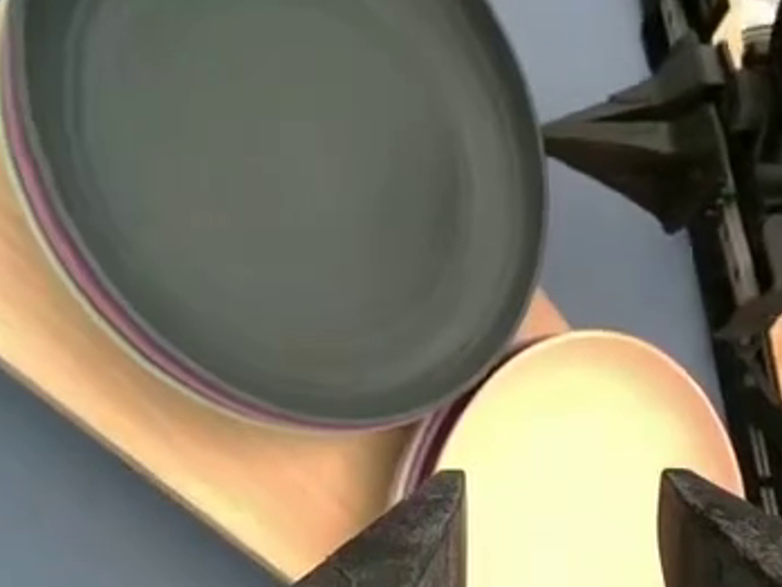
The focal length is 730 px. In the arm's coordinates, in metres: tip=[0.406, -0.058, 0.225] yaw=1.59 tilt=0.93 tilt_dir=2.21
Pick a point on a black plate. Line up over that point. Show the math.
Black plate: pixel (278, 122)
Spot straight below the gripper: (69, 499)
Error right in the image: about 0.037 m
Error up in the image: about 0.134 m
Image right, in the arm's axes = (cos(yaw), sin(yaw)) = (cos(1.59), sin(1.59)) = (-0.019, 1.000)
Image up, in the arm's axes = (-sin(yaw), cos(yaw)) = (-1.000, -0.019)
Move = error right * image right + error up * image up = 0.037 * (-0.019, 1.000) + 0.134 * (-1.000, -0.019) = (-0.135, 0.034) m
New position = tip + move = (0.406, -0.058) + (-0.135, 0.034) = (0.271, -0.024) m
Distance to move = sqrt((-0.135)^2 + 0.034^2) = 0.139 m
Already lined up (within 0.02 m)? 0.139 >= 0.02, so no
